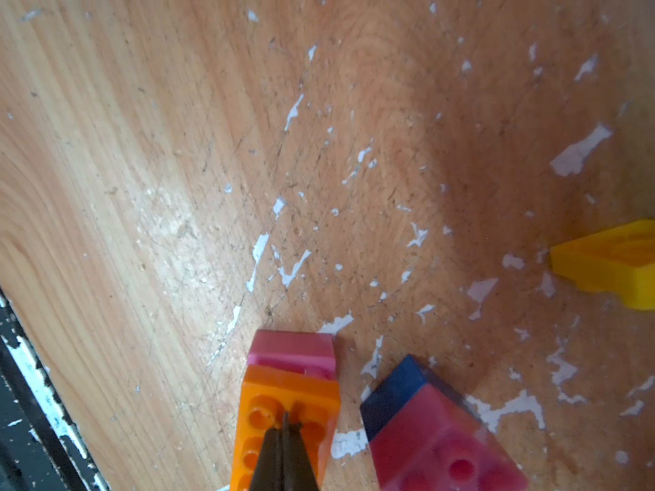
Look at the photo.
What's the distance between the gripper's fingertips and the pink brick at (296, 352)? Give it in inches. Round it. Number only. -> 1
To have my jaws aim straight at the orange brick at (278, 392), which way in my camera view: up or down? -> up
